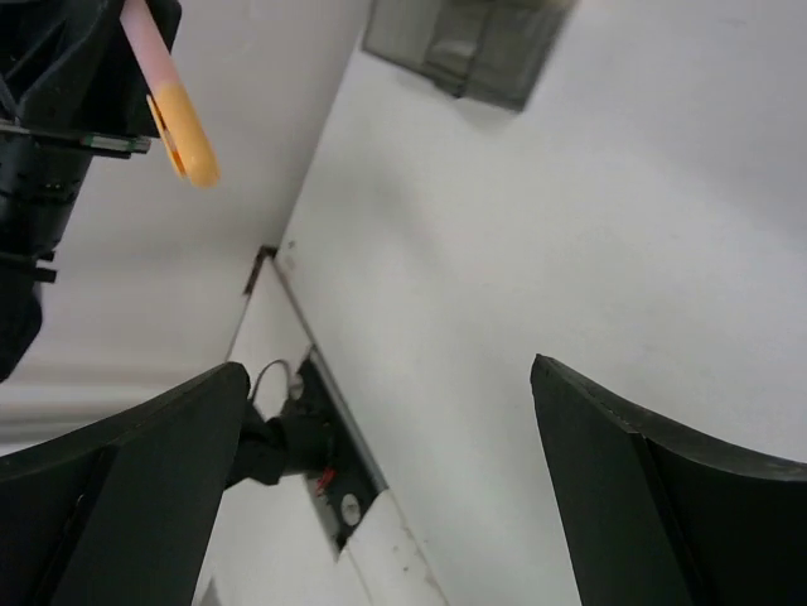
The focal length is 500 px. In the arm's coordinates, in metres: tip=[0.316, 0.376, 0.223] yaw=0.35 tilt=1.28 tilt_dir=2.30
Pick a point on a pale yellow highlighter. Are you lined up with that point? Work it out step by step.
Pale yellow highlighter: at (192, 154)
Where the gripper would land if it went straight down: (677, 389)
Error right in the image: about -0.084 m
Error up in the image: about 0.097 m
Image right, in the arm's axes = (cos(yaw), sin(yaw)) = (cos(0.35), sin(0.35)) = (0.939, 0.343)
Image up, in the arm's axes = (-sin(yaw), cos(yaw)) = (-0.343, 0.939)
Move = error right * image right + error up * image up = -0.084 * (0.939, 0.343) + 0.097 * (-0.343, 0.939) = (-0.112, 0.062) m
New position = tip + move = (0.316, 0.376) + (-0.112, 0.062) = (0.204, 0.438) m
Length of the move = sqrt((-0.112)^2 + 0.062^2) = 0.128 m
Lined up (within 0.02 m)? 0.128 >= 0.02, so no
